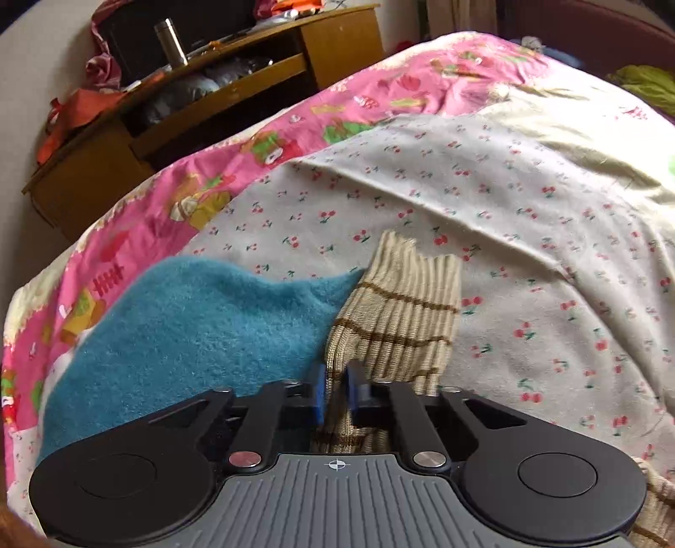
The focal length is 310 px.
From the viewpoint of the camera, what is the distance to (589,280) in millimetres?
192

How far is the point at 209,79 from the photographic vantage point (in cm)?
75.6

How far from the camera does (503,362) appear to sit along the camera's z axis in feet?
0.60

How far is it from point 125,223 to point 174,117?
58.1 centimetres

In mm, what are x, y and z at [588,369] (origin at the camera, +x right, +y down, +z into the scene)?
(178, 55, 167)

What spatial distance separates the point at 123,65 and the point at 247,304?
1.23 meters

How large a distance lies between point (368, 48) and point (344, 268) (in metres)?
1.12

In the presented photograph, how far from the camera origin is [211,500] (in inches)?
1.74

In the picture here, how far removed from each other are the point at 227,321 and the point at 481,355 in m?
0.17

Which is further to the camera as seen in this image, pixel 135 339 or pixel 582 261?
pixel 582 261

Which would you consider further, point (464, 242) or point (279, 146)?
point (279, 146)

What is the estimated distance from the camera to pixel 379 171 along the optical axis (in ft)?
1.02

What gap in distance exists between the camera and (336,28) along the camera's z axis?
0.82 m

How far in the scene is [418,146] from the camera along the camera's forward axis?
0.31 metres

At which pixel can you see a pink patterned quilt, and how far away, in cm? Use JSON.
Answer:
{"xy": [295, 139], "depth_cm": 42.8}

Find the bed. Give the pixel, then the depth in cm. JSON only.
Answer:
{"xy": [548, 210], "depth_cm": 23.4}

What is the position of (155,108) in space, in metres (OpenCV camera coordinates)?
(-0.558, -0.562, 0.720)

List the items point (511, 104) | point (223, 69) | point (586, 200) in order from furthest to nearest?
1. point (223, 69)
2. point (511, 104)
3. point (586, 200)

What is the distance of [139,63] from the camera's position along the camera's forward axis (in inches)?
29.15
